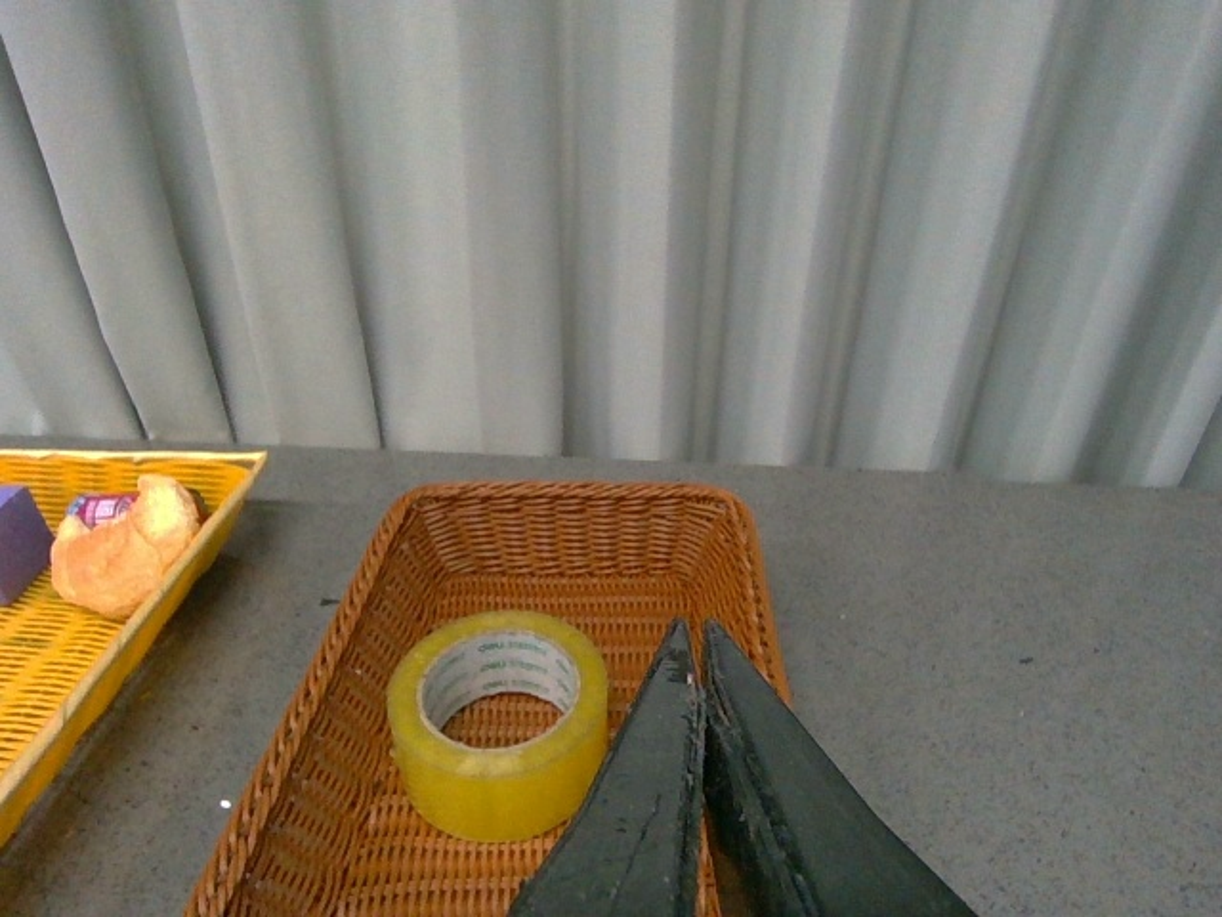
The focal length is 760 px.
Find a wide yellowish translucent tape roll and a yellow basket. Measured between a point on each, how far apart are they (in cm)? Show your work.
Wide yellowish translucent tape roll: pixel (482, 793), depth ≈ 34.4 cm
Yellow basket: pixel (65, 658), depth ≈ 47.9 cm
Gap in the image plane ≈ 29.0 cm
Depth gap = 47.9 - 34.4 = 13.5 cm
Straight-line distance = √(gap in the image plane² + depth gap²) = √(29.0² + 13.5²) = 32.0 cm
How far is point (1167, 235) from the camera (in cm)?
58.9
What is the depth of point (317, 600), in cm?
53.8
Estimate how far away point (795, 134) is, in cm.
57.4
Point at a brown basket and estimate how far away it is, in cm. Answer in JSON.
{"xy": [325, 835], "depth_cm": 35.5}
